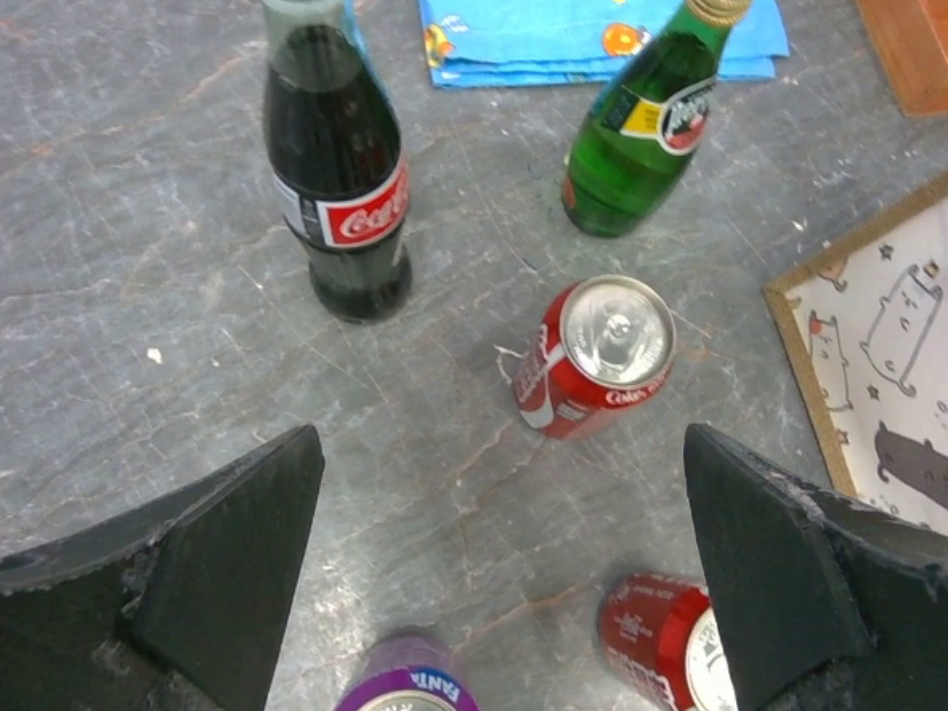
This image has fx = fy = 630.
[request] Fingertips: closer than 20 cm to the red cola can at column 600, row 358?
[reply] yes
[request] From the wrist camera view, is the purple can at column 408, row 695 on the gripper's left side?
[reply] yes
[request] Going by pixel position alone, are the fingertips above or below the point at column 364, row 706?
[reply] above
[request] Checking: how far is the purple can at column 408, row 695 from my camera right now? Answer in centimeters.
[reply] 23.2 cm
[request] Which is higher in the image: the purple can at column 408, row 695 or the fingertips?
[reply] the fingertips
